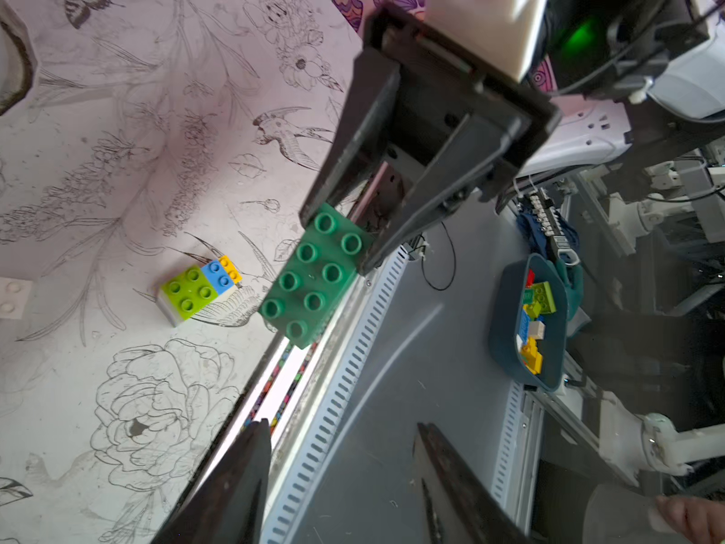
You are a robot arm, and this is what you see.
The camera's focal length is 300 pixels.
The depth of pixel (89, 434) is 269 millimetres.
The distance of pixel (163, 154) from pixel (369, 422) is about 422 millimetres.
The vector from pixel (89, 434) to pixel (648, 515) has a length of 1004 millimetres.
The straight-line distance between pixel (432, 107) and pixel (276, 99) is 386 millimetres.
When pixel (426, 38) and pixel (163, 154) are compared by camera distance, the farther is pixel (163, 154).
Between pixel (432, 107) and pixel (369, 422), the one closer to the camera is pixel (432, 107).
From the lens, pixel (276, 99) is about 451 millimetres away.
